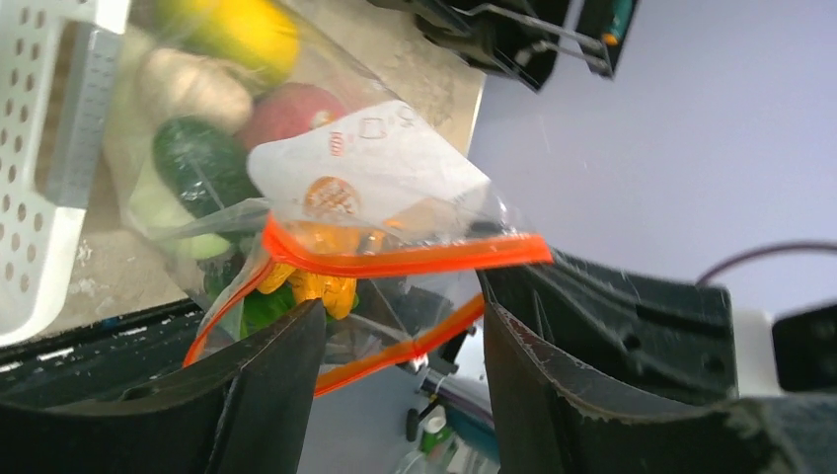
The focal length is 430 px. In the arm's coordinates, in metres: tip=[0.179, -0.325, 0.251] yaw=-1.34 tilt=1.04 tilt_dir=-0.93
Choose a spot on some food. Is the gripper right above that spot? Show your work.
Food: pixel (170, 91)
Where the gripper would land: (85, 176)
Gap right in the picture: about 0.015 m
Gap up in the picture: about 0.057 m
Picture right, in the arm's axes = (cos(yaw), sin(yaw)) = (cos(-1.34), sin(-1.34)) = (0.229, -0.973)
Picture up, in the arm's axes = (-sin(yaw), cos(yaw)) = (0.973, 0.229)
Move = gap right * picture right + gap up * picture up = 0.015 * (0.229, -0.973) + 0.057 * (0.973, 0.229) = (0.059, -0.002) m
Goal = tip + move = (0.179, -0.325) + (0.059, -0.002) = (0.238, -0.327) m
Distance to move = sqrt(0.059^2 + (-0.002)^2) = 0.059 m
Lined up (within 0.02 m)? 0.059 >= 0.02, so no
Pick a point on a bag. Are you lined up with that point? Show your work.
Bag: pixel (300, 197)
Where the gripper would land: (85, 176)
Gap right in the picture: about 0.008 m
Gap up in the picture: about 0.026 m (as if seen from straight overhead; perspective puts the point's pixel below the landing spot)
Picture right, in the arm's axes = (cos(yaw), sin(yaw)) = (cos(-1.34), sin(-1.34)) = (0.229, -0.973)
Picture up, in the arm's axes = (-sin(yaw), cos(yaw)) = (0.973, 0.229)
Move = gap right * picture right + gap up * picture up = 0.008 * (0.229, -0.973) + 0.026 * (0.973, 0.229) = (0.027, -0.002) m
Goal = tip + move = (0.179, -0.325) + (0.027, -0.002) = (0.206, -0.327) m
Distance to move = sqrt(0.027^2 + (-0.002)^2) = 0.027 m
Lined up (within 0.02 m)? 0.027 >= 0.02, so no
